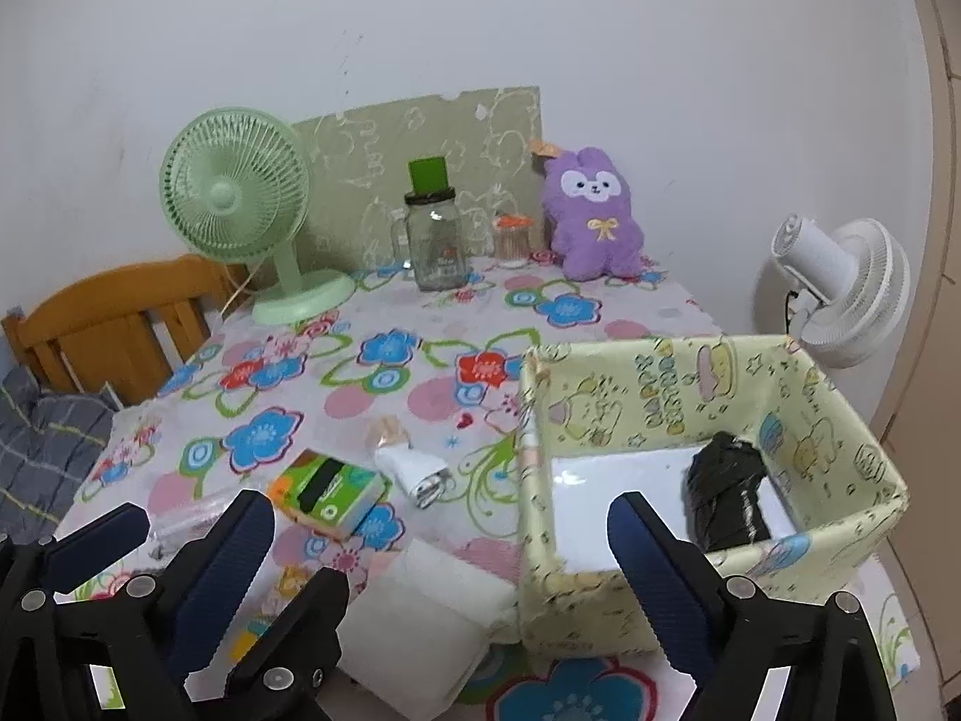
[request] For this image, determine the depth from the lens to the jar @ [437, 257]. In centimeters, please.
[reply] 58.1 centimeters.
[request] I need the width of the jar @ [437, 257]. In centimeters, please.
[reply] 7.3 centimeters.
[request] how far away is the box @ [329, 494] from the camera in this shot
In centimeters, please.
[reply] 28.0 centimeters.
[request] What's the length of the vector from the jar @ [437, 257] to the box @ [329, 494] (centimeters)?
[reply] 39.4 centimeters.
